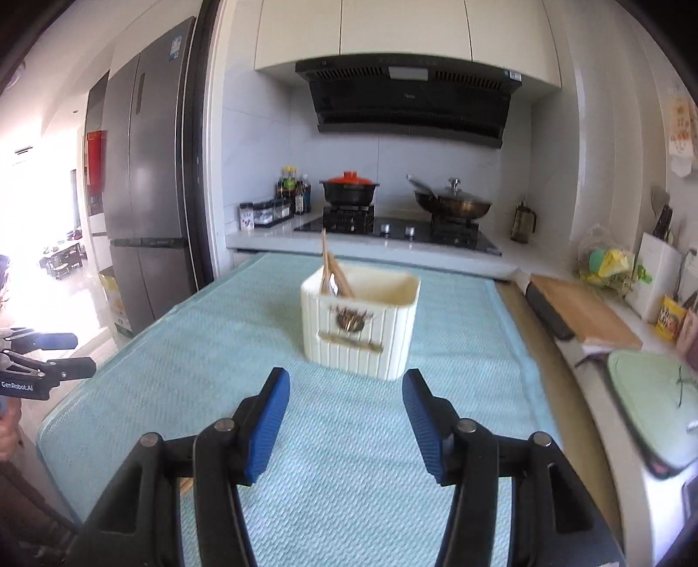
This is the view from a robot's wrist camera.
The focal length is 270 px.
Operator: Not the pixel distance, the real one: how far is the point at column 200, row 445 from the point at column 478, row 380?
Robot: ~16.1 inches
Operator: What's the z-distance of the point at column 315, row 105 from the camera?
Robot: ~38.7 inches
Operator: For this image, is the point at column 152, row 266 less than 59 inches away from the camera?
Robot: yes
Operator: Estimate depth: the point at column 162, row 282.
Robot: ~41.9 inches
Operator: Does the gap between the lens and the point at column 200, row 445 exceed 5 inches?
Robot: no
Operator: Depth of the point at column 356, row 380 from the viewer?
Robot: ~15.1 inches
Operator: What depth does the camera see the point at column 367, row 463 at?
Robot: ~10.2 inches
